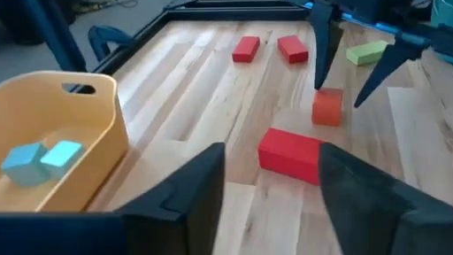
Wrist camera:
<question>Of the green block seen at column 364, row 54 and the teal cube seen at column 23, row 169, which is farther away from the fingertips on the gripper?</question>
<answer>The green block.</answer>
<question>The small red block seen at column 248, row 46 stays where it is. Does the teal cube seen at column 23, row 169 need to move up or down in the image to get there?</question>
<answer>Up.</answer>
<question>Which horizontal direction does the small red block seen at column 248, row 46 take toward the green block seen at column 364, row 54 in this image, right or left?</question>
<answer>Right.</answer>
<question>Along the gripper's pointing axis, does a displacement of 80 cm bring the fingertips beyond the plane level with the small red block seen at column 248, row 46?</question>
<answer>Yep.</answer>
